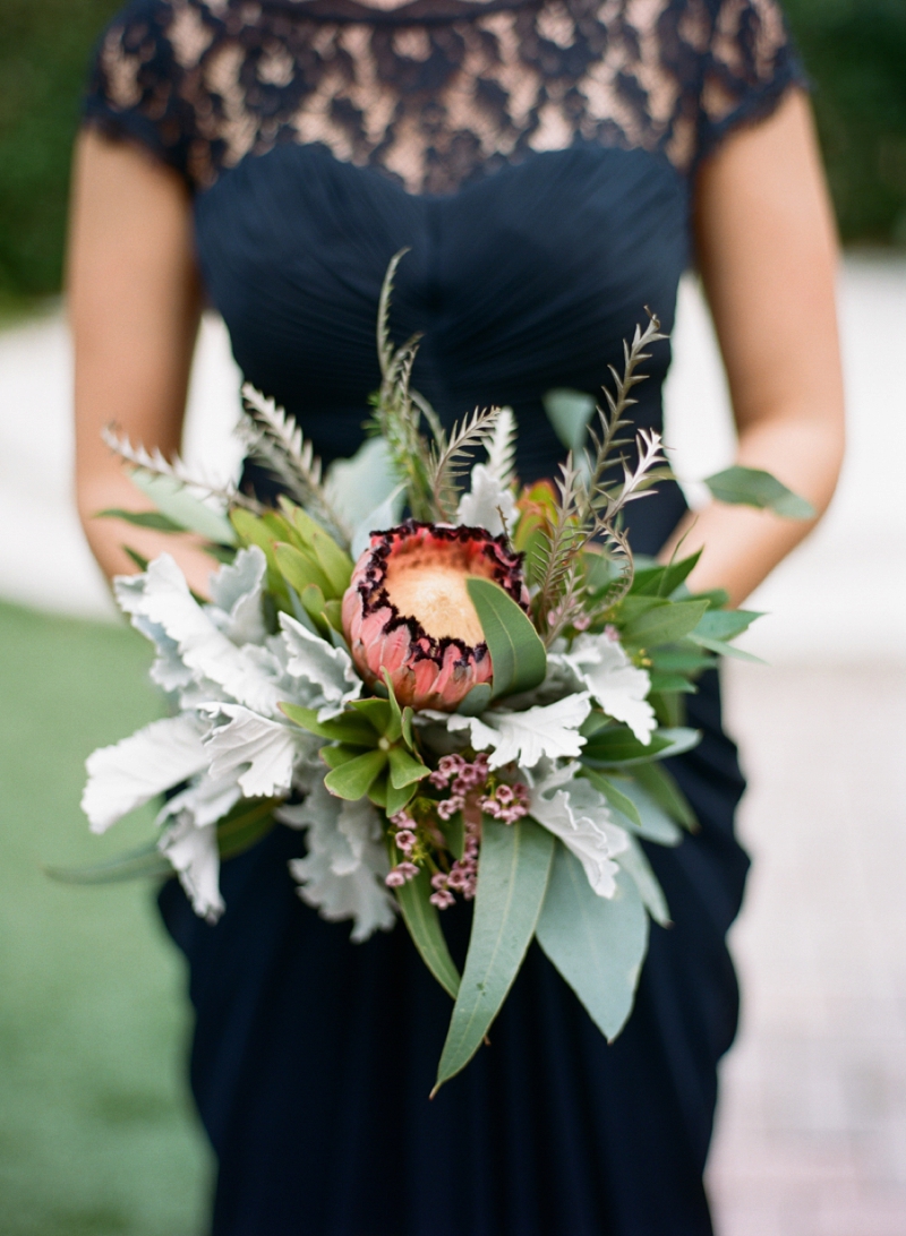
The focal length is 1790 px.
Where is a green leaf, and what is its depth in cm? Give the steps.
Pixel: (496, 932)
Edges: (434, 1092), (528, 821)
Size in the image = √((528 - 434)² + (1092 - 821)²) = 287 px
Real size ≈ 13.8 cm
Depth = focal length · real size / size in the image = 1790 · 13.8 / 287 = 86.1 cm
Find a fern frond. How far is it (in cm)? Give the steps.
Pixel: (172, 470)
Edges: (100, 435), (259, 512)
Size in the image = √((259 - 100)² + (512 - 435)²) = 177 px
Real size ≈ 9.2 cm
Depth = focal length · real size / size in the image = 1790 · 9.2 / 177 = 93.0 cm
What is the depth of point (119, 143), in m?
1.205
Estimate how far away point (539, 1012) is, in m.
1.097
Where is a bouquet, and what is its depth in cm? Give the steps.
Pixel: (428, 687)
Edges: (112, 434), (663, 898)
Size in the image = √((663 - 112)² + (898 - 434)²) = 720 px
Real size ≈ 35.8 cm
Depth = focal length · real size / size in the image = 1790 · 35.8 / 720 = 89.0 cm
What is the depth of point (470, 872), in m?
0.888
